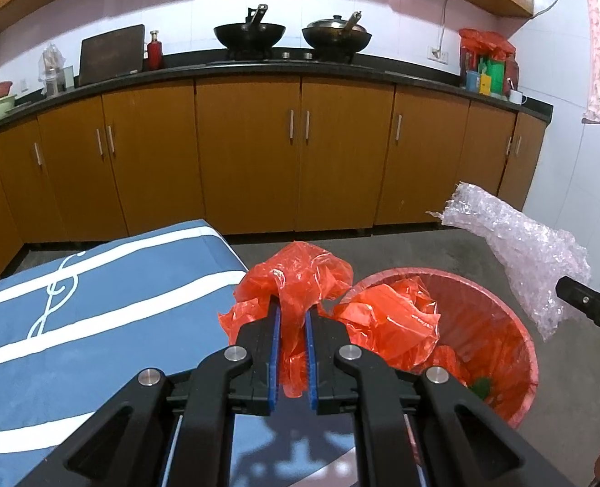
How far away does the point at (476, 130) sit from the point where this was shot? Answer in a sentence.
I'd say 1.067 metres.
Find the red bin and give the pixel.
(518, 324)
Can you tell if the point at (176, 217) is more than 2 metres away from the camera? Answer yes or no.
no
